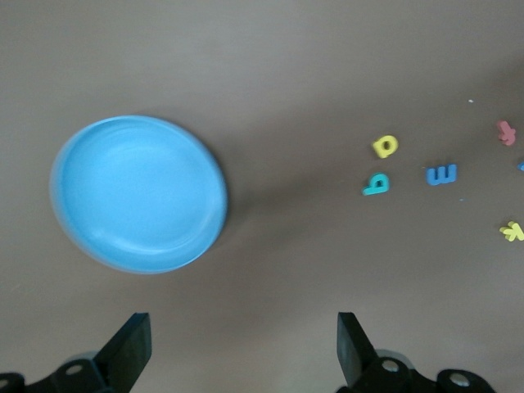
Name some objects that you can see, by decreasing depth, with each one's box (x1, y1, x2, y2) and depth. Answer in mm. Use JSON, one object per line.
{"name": "blue letter", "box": [362, 173, 390, 196], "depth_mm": 409}
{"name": "blue letter", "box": [426, 164, 457, 186], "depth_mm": 409}
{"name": "yellow letter", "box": [373, 135, 398, 159], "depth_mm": 394}
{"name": "blue plate", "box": [50, 115, 227, 273], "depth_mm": 393}

